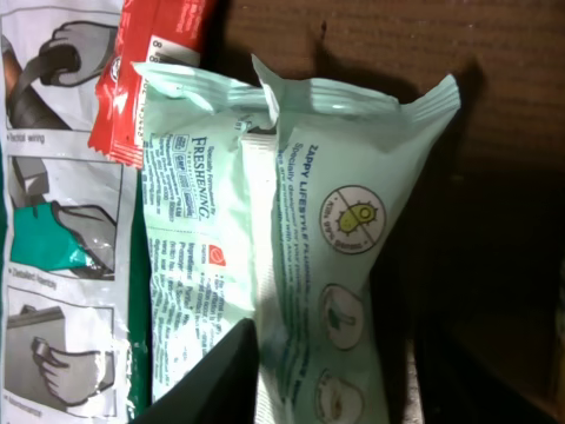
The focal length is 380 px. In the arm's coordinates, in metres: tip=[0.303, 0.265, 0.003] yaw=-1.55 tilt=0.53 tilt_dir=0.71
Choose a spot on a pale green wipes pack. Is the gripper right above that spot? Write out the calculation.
Pale green wipes pack: pixel (267, 258)
Going straight down, the gripper lands at: (327, 350)
Gap right in the picture ≈ -0.008 m
Gap up in the picture ≈ 0.025 m
Picture right, in the arm's axes = (cos(yaw), sin(yaw)) = (cos(-1.55), sin(-1.55)) = (0.021, -1.000)
Picture up, in the arm's axes = (-sin(yaw), cos(yaw)) = (1.000, 0.021)
Move = gap right × picture right + gap up × picture up = -0.008 × (0.021, -1.000) + 0.025 × (1.000, 0.021) = (0.025, 0.009) m
Target = tip + move = (0.303, 0.265) + (0.025, 0.009) = (0.328, 0.274) m
Distance to move = √(0.025² + 0.009²) = 0.027 m
Lined up (within 0.02 m)? 0.027 ≥ 0.02, so no
